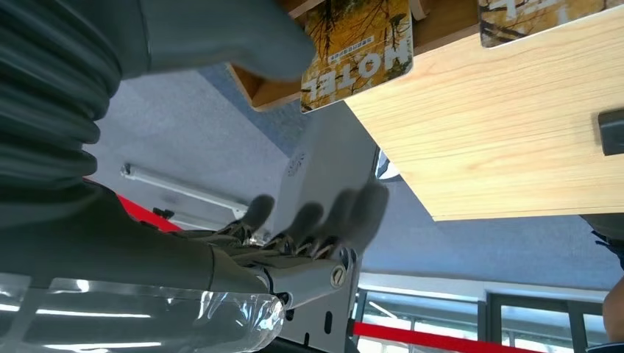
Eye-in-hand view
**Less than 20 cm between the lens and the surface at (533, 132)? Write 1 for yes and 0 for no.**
0

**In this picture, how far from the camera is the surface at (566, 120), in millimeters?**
Somewhere near 262 mm.

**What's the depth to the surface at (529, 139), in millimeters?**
The depth is 288 mm.

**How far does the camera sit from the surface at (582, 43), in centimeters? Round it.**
I'd estimate 21 cm.

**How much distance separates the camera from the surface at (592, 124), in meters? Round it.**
I'd estimate 0.26 m.

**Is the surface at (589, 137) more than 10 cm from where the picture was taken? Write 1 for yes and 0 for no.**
1

